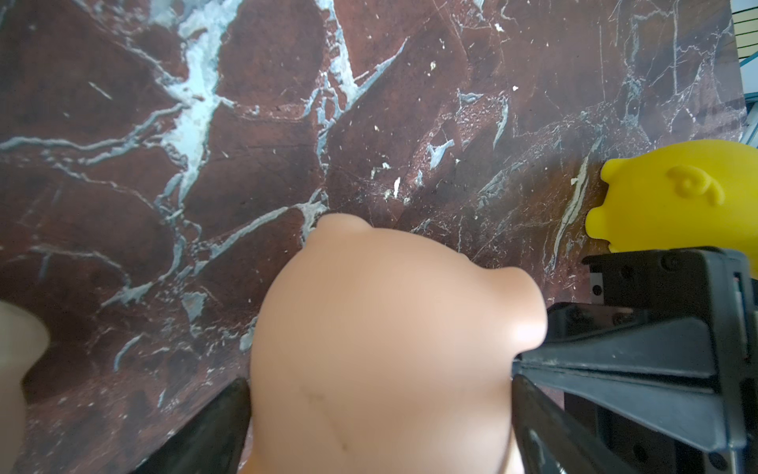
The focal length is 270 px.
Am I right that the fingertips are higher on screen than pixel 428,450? Yes.
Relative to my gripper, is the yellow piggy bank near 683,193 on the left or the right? Right, judging by the image.
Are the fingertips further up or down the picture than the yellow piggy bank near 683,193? In the picture, the fingertips appear further down.
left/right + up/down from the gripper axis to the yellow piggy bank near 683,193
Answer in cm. The gripper should go 21.5 cm right and 2.9 cm up.
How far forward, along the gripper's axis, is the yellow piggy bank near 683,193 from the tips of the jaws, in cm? 11.7 cm.
